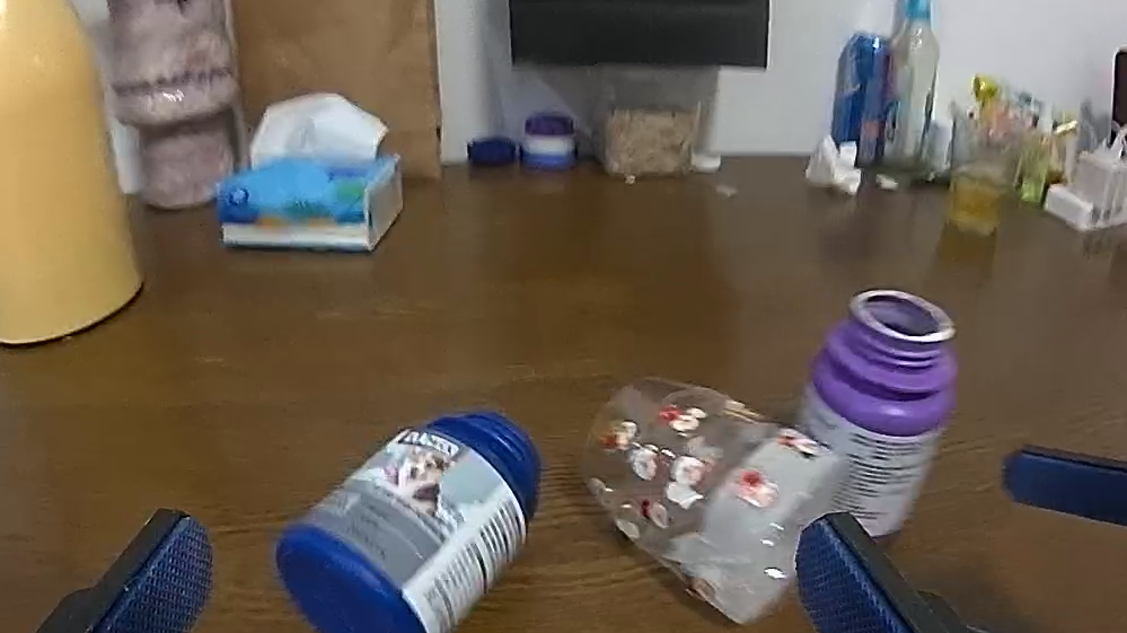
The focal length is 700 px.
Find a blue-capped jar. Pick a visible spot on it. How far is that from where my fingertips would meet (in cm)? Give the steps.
Where the fingertips would meet: pixel (499, 497), depth ≈ 13.1 cm
Blue-capped jar: pixel (415, 535), depth ≈ 20.5 cm
Forward = object depth - fingertip depth = 20.5 - 13.1 = 7.4 cm
Right of the fingertips ≈ -2.6 cm
Down from the fingertips ≈ 3.3 cm
Distance = sqrt(forward^2 + right^2 + down^2) = sqrt(7.4^2 + (-2.6)^2 + 3.3^2) = 8.5 cm
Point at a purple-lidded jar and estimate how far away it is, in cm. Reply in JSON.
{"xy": [879, 397], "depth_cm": 23.6}
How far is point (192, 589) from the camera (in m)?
0.099
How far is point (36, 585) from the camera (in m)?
0.240
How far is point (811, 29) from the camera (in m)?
0.745
